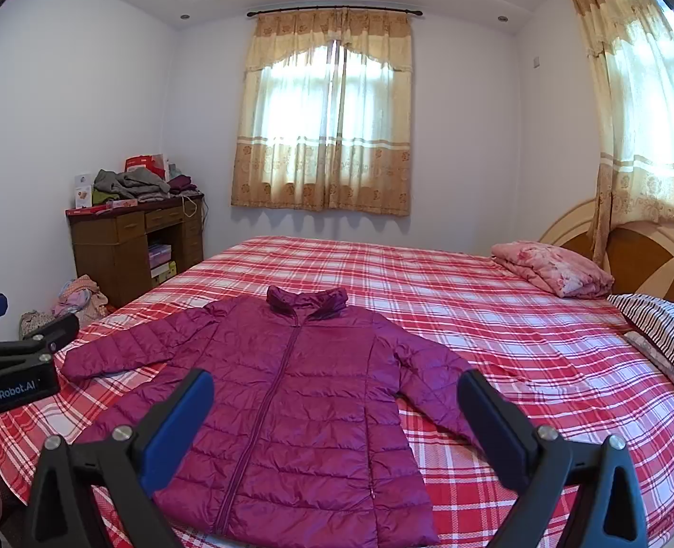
How much distance separates the camera from the spot at pixel (111, 220)?
Options: 2.6 m | 5.2 m | 1.3 m | 0.7 m
1.3 m
Give me the direct distance from the spot at pixel (111, 220) to the spot at pixel (458, 158).
Options: 4.5 m | 2.5 m | 1.4 m | 0.8 m
2.5 m
need distance the spot at pixel (165, 413) to the spot at pixel (153, 333)
Options: 0.5 m | 1.0 m
0.5 m
What is the Euclidean distance between the spot at pixel (185, 265) and the spot at pixel (112, 254)?
Options: 0.8 m | 5.7 m | 1.6 m | 3.0 m
0.8 m
Which is closer to where the photo was taken from, the spot at pixel (185, 265) or the spot at pixel (165, 413)?
Options: the spot at pixel (165, 413) | the spot at pixel (185, 265)
the spot at pixel (165, 413)
camera to the spot at pixel (382, 165) distance pls
Options: 1.4 m | 5.3 m | 3.4 m | 2.1 m
2.1 m
what depth is the spot at pixel (153, 333) at
Options: 0.5 m | 0.1 m | 0.9 m | 0.3 m
0.5 m
